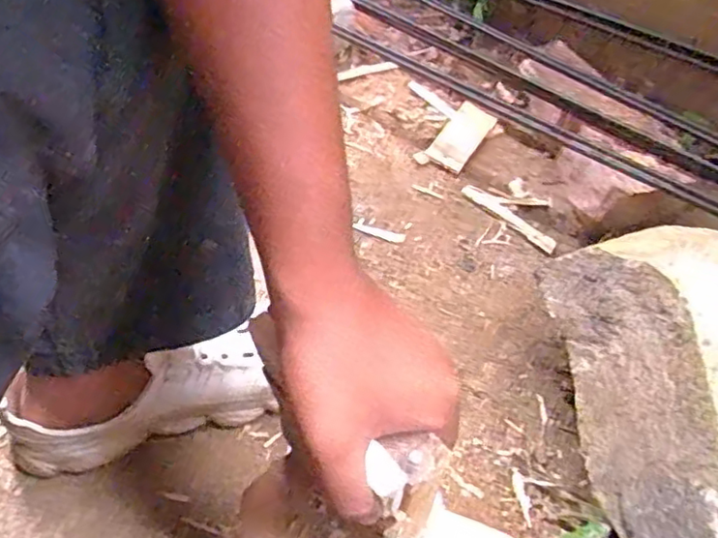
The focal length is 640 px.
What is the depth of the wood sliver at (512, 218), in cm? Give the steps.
Edges: (466, 185), (556, 248)
True size ≈ 12.9 cm
Size in pixels = sqrt((556 - 466)^2 + (248 - 185)^2) = 110 px
Depth = focal length * true size / size in pixels = 640 * 12.9 / 110 = 75.1 cm
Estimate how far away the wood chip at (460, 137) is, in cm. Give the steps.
Edges: (481, 109), (438, 165)
True size ≈ 9.2 cm
Size in pixels = sqrt((481 - 438)^2 + (165 - 109)^2) = 71 px
Depth = focal length * true size / size in pixels = 640 * 9.2 / 71 = 82.9 cm
